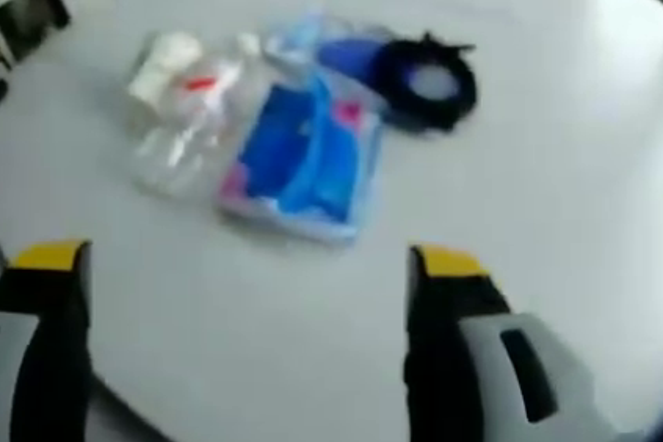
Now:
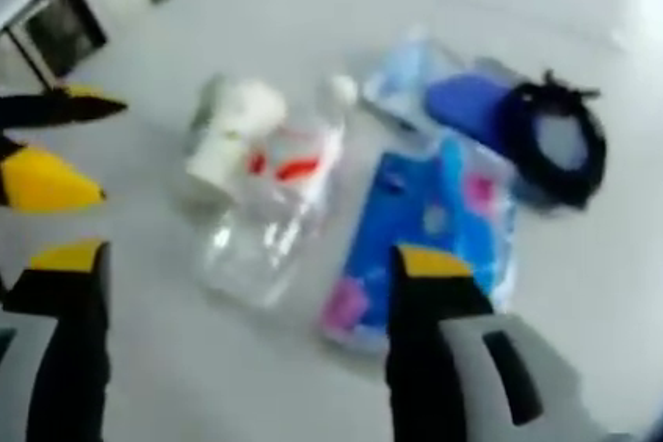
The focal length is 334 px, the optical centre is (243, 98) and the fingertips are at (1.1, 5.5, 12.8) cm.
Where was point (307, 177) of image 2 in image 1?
[205, 90]
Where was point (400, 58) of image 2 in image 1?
[300, 25]
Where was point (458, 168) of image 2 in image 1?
[327, 95]
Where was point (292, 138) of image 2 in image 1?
[199, 68]
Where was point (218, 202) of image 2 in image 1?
[146, 116]
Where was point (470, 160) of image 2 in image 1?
[340, 91]
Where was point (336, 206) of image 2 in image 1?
[233, 122]
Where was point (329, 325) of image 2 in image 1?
[222, 194]
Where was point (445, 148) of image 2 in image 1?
[318, 81]
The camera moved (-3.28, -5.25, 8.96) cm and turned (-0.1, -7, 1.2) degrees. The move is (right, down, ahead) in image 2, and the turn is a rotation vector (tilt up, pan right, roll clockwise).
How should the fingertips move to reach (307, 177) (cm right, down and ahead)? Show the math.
Match in image 1: (205, 90)
Lens distortion: small
Corrected for the turn = (205, 90) rotated by (0.1, 7, -1.2) degrees = (246, 90)
Parallax in y = 90 - 177 = -87 px
Pixels from centre = 90 - 98 = -8 px
Depth = (focal length * move down - pixels from centre * move ahead) / parallax = (334 * (-5.25) - (-8) * 8.96) / (-87) = (-1753.5 - (-71.68)) / (-87) = -1681.82 / (-87) = 19.3 cm
Right of the camera ~ 3.8 cm
Down from the camera ~ 4.7 cm
Offset = (right, down, depth) - fingertips = (3.8, 4.7, 19.3) - (1.1, 5.5, 12.8) = (2.7, -0.8, 6.5) cm
Between the fingers? no
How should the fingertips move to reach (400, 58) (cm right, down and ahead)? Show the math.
Match in image 1: (300, 25)
Lens distortion: too large to triangulate
Depth by eye ~ 27.3 cm
Right of the camera ~ 14.0 cm
Down from the camera ~ -3.6 cm
Offset = (right, down, depth) - fingertips = (14.0, -3.6, 27.3) - (1.1, 5.5, 12.8) = (12.9, -9.1, 14.5) cm
Between the fingers? no
